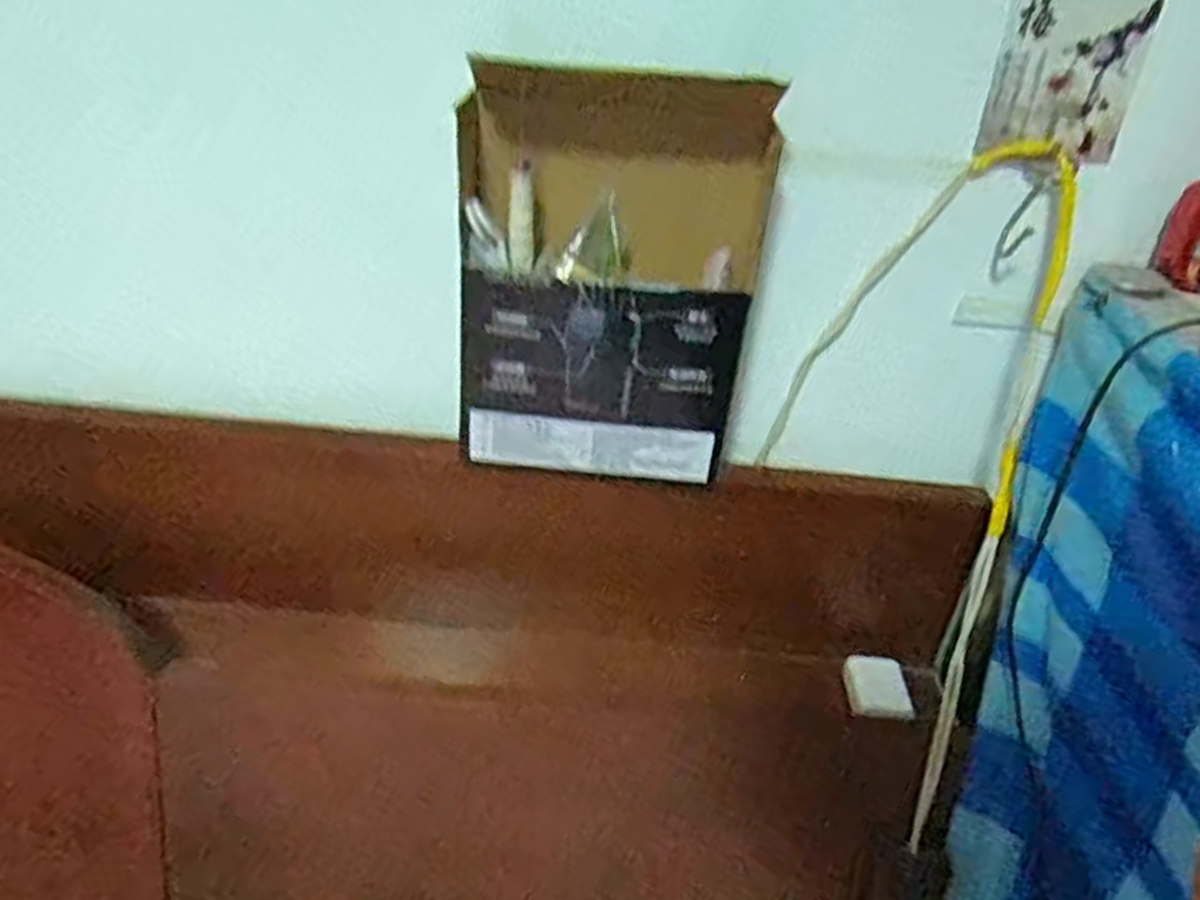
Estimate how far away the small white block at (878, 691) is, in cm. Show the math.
Edges: (844, 687), (908, 687)
Actual size ≈ 4.5 cm
Size in the image = 908 - 844 = 64 px
Focal length ≈ 890 px
Depth = focal length * actual size / size in the image = 890 * 4.5 / 64 = 62.6 cm
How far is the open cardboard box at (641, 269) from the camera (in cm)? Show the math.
Edges: (620, 69), (620, 477)
Actual size ≈ 24.0 cm
Size in the image = 477 - 69 = 408 px
Depth = focal length * actual size / size in the image = 890 * 24.0 / 408 = 52.4 cm
